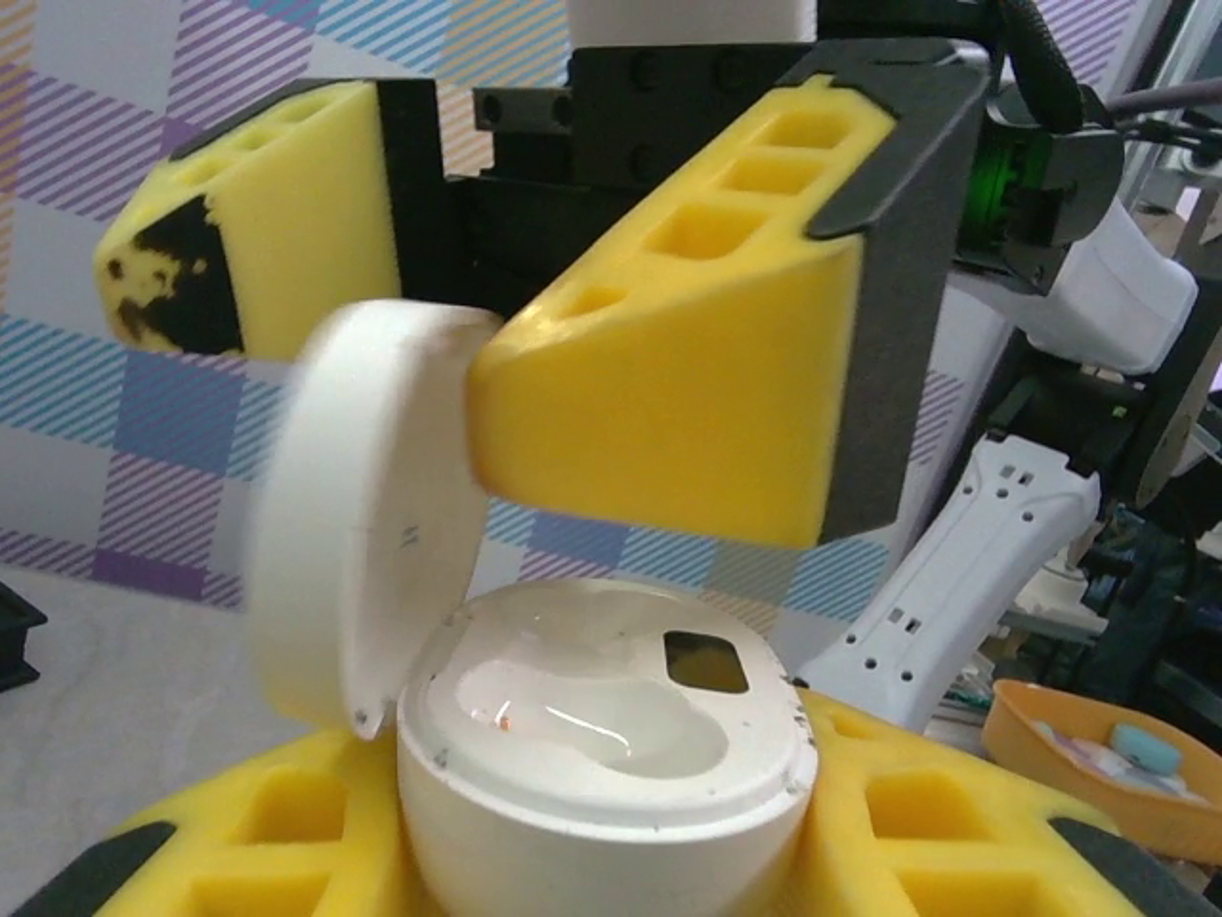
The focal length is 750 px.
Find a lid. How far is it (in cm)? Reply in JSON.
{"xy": [354, 526], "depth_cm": 5.8}
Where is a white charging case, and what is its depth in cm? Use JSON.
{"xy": [602, 747], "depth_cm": 5.9}
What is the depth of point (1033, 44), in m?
0.19
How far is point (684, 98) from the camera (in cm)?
12.6
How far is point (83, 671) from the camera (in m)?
0.47
